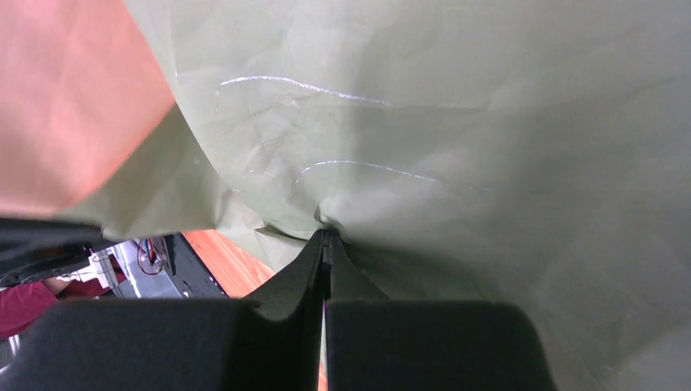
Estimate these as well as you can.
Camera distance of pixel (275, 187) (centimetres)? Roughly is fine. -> 15
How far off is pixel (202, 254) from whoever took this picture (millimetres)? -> 316
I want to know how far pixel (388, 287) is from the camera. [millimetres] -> 138
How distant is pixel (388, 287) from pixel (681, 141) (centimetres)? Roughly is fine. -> 10
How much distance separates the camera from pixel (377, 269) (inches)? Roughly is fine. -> 5
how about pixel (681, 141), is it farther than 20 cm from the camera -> No
